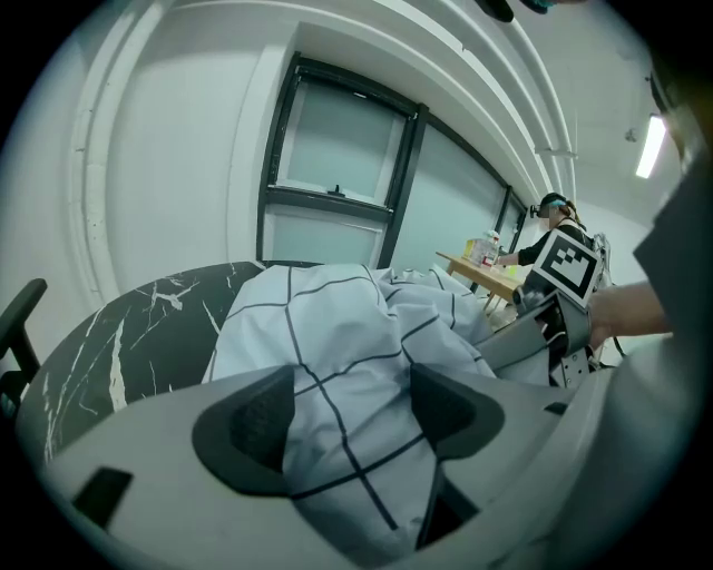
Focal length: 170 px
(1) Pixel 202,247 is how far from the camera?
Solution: Around 576 millimetres.
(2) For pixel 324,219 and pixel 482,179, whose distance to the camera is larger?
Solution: Pixel 482,179.
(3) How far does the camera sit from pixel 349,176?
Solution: Around 997 millimetres.
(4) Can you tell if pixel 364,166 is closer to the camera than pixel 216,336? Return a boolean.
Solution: False
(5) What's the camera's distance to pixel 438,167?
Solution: Around 1146 millimetres.
